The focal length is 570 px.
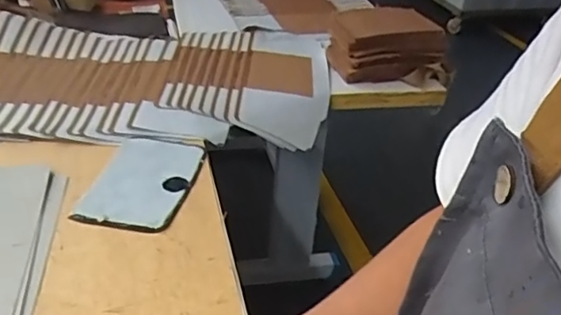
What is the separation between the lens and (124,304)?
64.3 cm

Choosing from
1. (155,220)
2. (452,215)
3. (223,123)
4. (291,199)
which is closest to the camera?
(452,215)

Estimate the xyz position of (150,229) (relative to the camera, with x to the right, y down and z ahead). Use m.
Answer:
(-0.173, 0.096, 0.758)

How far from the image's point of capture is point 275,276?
1589mm

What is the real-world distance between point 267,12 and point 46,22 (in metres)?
0.525

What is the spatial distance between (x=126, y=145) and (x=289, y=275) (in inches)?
32.01

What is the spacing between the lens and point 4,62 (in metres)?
1.095

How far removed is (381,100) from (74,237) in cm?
68.3

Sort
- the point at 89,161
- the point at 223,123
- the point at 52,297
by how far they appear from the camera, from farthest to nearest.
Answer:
the point at 223,123
the point at 89,161
the point at 52,297

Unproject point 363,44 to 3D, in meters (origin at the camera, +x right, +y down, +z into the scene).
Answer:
(0.161, -0.220, 1.103)

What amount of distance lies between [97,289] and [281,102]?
0.549 m

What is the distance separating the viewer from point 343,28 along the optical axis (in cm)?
112.0

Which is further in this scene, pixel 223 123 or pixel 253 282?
pixel 253 282

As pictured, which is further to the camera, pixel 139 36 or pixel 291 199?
pixel 291 199

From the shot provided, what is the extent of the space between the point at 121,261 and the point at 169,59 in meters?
0.598

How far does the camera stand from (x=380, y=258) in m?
0.389

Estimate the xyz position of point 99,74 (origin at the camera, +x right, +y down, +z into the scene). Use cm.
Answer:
(-36.5, -16.7, 114.4)

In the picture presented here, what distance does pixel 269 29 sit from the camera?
4.331 ft

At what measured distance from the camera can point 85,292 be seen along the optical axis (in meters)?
0.651

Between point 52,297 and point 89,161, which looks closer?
point 52,297

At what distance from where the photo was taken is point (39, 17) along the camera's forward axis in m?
1.204

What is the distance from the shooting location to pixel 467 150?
0.340 m

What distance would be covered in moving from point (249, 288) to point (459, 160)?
1.296 m
